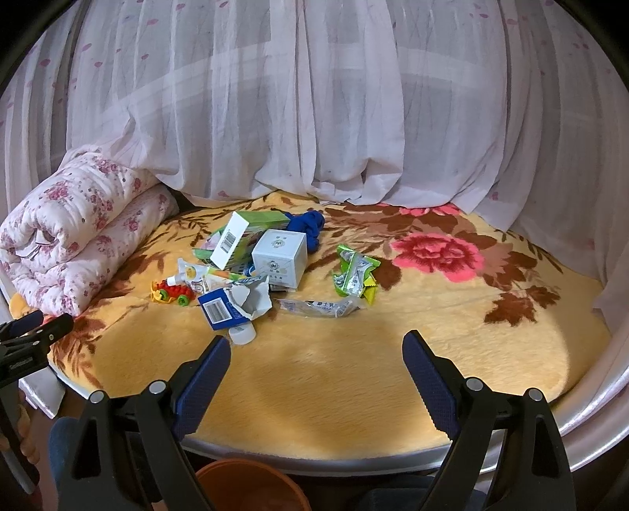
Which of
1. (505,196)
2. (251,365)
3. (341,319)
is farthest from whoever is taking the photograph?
(505,196)

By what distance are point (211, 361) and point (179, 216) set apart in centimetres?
74.5

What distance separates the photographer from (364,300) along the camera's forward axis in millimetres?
323

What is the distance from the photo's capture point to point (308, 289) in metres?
0.388

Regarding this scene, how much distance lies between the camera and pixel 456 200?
587mm

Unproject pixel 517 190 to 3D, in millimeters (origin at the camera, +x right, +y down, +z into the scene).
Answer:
(558, -228, 470)

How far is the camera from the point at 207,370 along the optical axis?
85mm

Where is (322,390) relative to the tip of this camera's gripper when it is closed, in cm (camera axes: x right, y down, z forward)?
(0.5, 7.7, 8.6)

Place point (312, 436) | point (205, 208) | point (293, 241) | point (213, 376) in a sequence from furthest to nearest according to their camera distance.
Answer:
point (205, 208)
point (293, 241)
point (312, 436)
point (213, 376)

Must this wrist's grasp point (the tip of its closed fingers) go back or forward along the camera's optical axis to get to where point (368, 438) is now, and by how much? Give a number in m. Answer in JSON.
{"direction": "forward", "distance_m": 0.047}

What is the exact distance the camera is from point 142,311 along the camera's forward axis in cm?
32.2

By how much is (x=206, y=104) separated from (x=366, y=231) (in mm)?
570

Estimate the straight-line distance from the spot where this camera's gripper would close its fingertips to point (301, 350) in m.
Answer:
0.141

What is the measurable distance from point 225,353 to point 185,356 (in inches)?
7.83

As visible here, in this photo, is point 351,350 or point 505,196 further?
point 505,196

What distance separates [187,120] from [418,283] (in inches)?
27.32

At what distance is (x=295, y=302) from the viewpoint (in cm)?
31.4

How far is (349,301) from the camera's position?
12.20 inches

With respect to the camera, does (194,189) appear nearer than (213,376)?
No

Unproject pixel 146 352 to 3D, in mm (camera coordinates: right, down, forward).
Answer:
(-227, 106, 250)

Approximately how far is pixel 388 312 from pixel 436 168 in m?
0.494

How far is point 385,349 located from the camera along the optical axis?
0.838ft

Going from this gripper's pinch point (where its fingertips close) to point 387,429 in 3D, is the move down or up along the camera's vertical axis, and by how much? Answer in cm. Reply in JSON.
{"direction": "down", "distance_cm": 10.5}

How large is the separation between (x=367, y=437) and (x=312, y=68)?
709 mm

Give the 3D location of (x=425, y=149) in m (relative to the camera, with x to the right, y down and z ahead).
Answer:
(0.300, -0.341, 0.556)

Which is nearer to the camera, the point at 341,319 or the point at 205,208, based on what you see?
the point at 341,319

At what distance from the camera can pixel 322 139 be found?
56.2 centimetres
